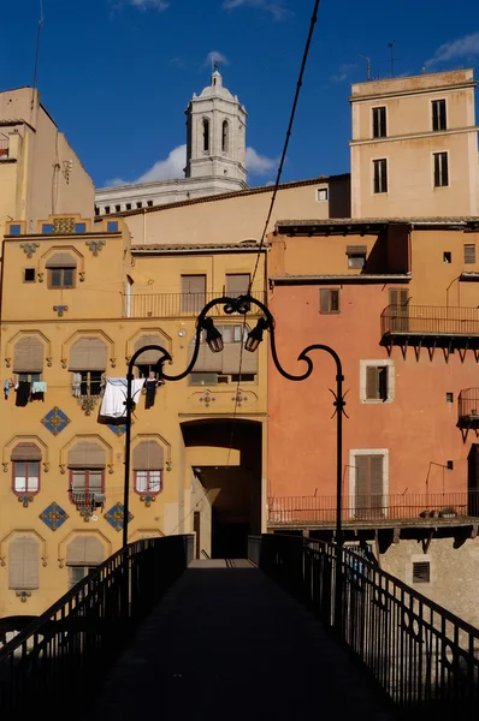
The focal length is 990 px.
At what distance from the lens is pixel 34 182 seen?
1864 inches

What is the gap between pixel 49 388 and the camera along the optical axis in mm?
41625

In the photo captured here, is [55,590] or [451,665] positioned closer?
[451,665]

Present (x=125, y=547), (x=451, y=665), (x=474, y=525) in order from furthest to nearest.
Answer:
1. (x=474, y=525)
2. (x=125, y=547)
3. (x=451, y=665)

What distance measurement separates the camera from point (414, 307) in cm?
4216

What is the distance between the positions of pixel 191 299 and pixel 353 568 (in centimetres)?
3356

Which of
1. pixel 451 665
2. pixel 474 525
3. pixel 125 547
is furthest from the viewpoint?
pixel 474 525

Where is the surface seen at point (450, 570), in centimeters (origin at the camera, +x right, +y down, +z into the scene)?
(850, 846, 3975)

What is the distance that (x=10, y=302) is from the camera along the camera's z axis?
42.9 m

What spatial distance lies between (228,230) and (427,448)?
18.3 metres

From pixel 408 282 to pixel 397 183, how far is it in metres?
10.5

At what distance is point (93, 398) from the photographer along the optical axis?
41.4 m

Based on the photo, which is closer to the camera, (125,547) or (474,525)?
(125,547)

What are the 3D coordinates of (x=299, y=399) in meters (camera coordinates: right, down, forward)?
(2.49, 1.63, 41.25)

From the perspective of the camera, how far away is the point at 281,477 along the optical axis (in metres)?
40.6

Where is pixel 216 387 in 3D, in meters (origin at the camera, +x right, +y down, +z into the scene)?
(-0.98, 1.13, 41.19)

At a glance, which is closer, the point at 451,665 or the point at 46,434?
the point at 451,665

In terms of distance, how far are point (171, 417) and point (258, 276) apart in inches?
306

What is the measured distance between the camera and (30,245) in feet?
143

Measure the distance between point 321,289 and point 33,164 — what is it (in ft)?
51.0

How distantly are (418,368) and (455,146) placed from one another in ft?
49.0

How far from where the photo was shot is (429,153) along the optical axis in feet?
168

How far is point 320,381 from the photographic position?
41.4 meters
